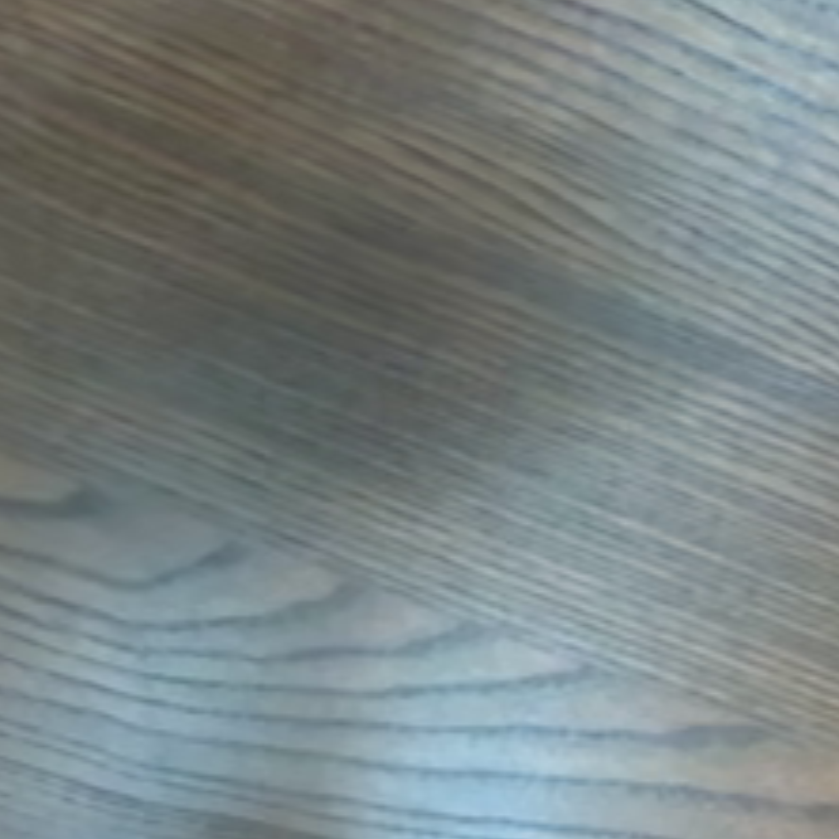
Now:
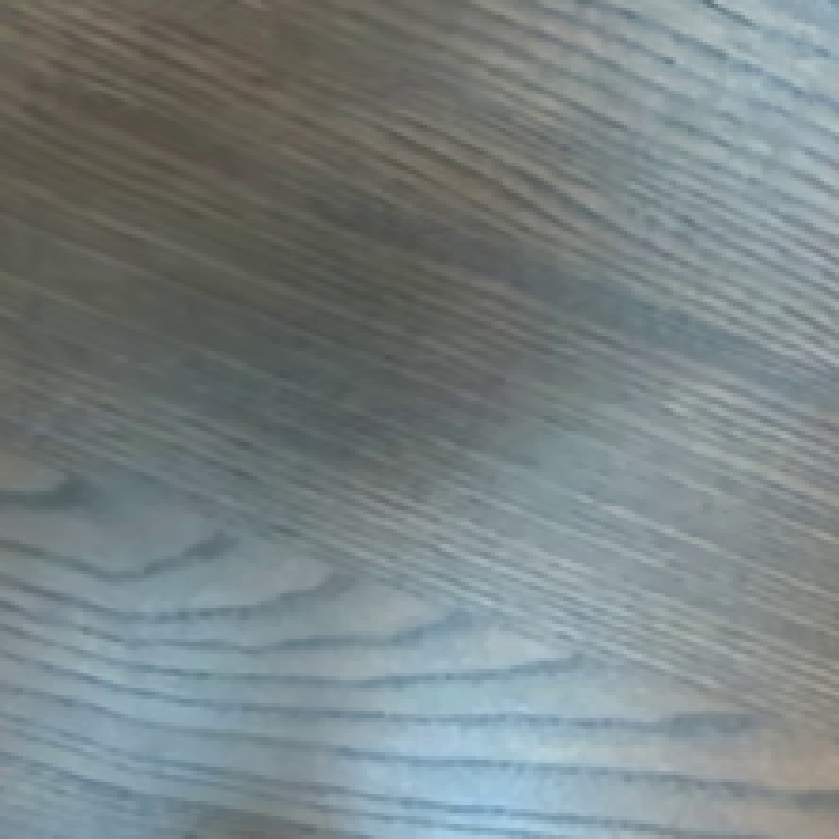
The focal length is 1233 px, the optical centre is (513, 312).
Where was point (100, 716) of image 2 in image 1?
[110, 725]
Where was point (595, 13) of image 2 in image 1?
[606, 26]
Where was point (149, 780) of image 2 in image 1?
[159, 789]
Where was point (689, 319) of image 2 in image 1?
[700, 331]
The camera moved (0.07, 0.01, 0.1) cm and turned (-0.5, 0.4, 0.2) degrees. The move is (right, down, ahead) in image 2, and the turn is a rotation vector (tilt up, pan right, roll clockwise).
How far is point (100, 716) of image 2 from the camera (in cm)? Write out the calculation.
In image 1: (110, 725)
Lens distortion: small
Corrected for the turn = (110, 725) rotated by (0.5, -0.4, -0.2) degrees = (103, 715)
Disparity in x = 103 − 100 = 3 px, too small to triangulate
Estimated depth ≈ 31.4 cm
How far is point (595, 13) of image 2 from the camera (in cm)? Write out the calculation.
In image 1: (606, 26)
Lens distortion: small
Corrected for the turn = (606, 26) rotated by (0.5, -0.4, -0.2) degrees = (597, 14)
Disparity in x = 597 − 595 = 2 px, too small to triangulate
Estimated depth ≈ 27.2 cm
